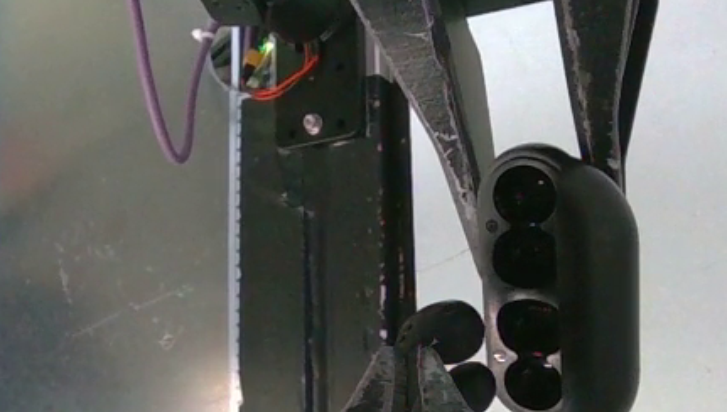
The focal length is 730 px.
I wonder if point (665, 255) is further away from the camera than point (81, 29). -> No
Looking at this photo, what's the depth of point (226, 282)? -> ~21.2 in
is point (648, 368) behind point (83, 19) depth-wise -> No
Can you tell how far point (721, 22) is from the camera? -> ~15.6 in
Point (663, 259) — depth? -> ~15.2 in
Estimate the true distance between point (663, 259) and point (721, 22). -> ~5.3 in
